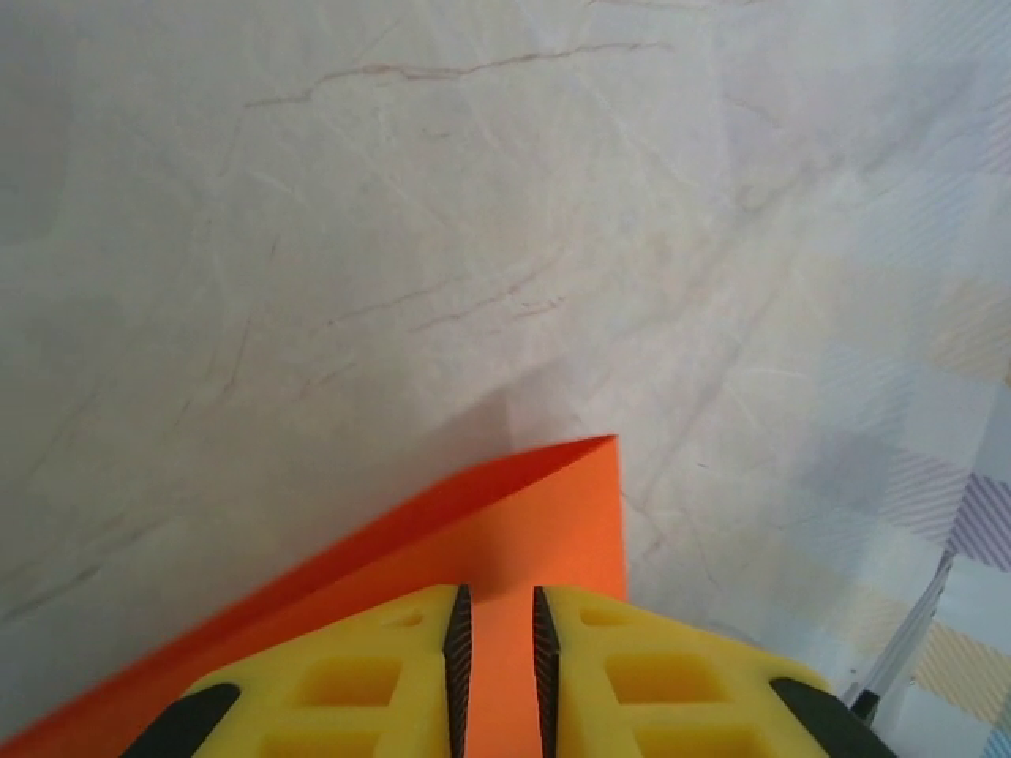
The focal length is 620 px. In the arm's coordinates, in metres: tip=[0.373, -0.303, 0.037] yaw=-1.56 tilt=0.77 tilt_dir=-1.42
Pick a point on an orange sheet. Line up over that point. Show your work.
Orange sheet: at (529, 512)
Spot straight below the gripper: (487, 605)
Error right in the image ~ 0.008 m
Error up in the image ~ 0.013 m
Image right, in the arm's axes = (cos(yaw), sin(yaw)) = (cos(-1.56), sin(-1.56)) = (0.011, -1.000)
Image up, in the arm's axes = (-sin(yaw), cos(yaw)) = (1.000, 0.011)
Move = error right * image right + error up * image up = 0.008 * (0.011, -1.000) + 0.013 * (1.000, 0.011) = (0.013, -0.008) m
Target = tip + move = (0.373, -0.303) + (0.013, -0.008) = (0.386, -0.311) m
Distance to move = sqrt(0.013**2 + (-0.008)**2) = 0.015 m
Lined up already (within 0.02 m)? 0.015 < 0.02, so yes
